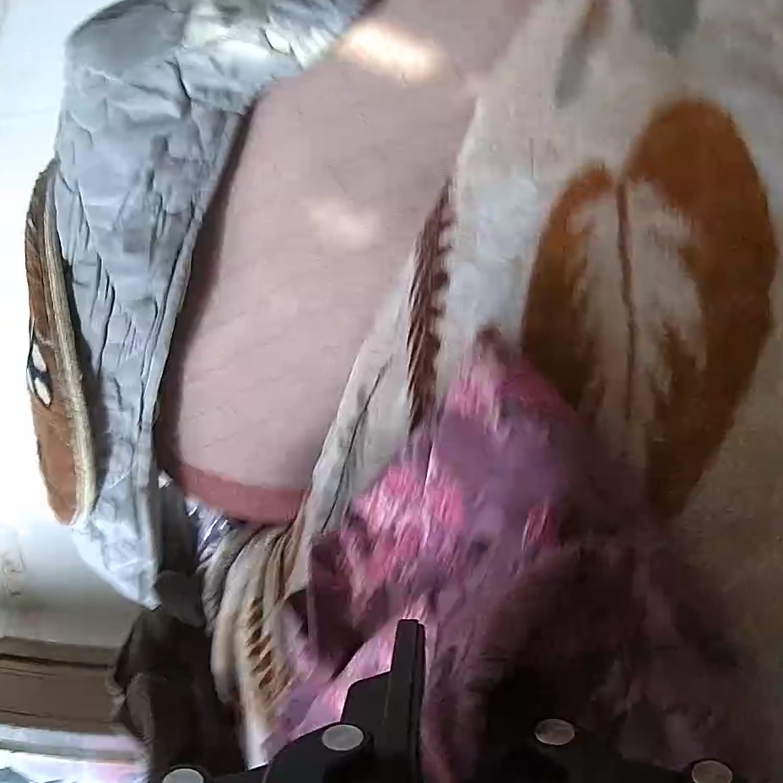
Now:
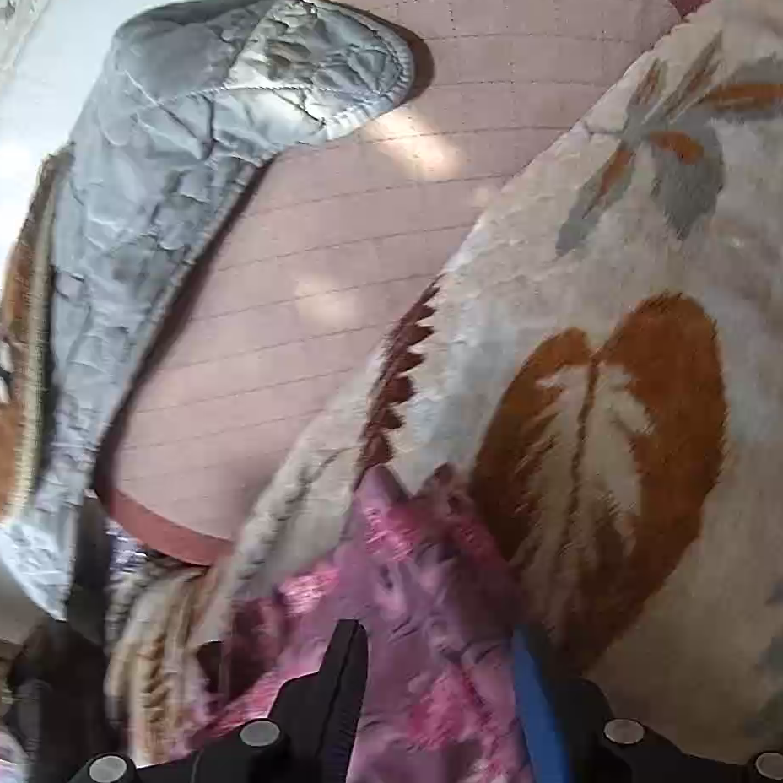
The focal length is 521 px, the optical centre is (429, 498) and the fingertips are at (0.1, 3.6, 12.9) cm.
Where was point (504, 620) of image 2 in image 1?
[587, 471]
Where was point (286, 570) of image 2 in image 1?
[358, 491]
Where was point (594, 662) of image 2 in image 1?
[692, 492]
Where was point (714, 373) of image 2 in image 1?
[742, 160]
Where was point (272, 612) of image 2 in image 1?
[351, 536]
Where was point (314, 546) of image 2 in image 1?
[379, 460]
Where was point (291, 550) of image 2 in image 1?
[361, 472]
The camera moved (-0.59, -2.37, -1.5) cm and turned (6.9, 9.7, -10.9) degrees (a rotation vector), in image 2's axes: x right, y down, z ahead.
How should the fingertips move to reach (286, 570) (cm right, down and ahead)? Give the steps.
Match in image 1: (358, 491)
Lens distortion: too large to triangulate
Estimated depth ≈ 31.8 cm
Right of the camera ≈ -9.0 cm
Down from the camera ≈ 4.6 cm
From the fingertips = (right, down, depth) − fingertips = (-9.0, 4.6, 31.8) − (0.1, 3.6, 12.9) = (-9.1, 1.0, 18.9) cm
Would closing now pinch that exact spot? no
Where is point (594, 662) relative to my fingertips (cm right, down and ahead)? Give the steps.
Match in image 1: (692, 492)
Lens distortion: too large to triangulate
Estimated depth ≈ 14.4 cm
Right of the camera ≈ 4.9 cm
Down from the camera ≈ 4.9 cm
From the fingertips = (right, down, depth) − fingertips = (4.9, 4.9, 14.4) − (0.1, 3.6, 12.9) = (4.8, 1.3, 1.5) cm
Would closing now pinch that exact spot? maybe
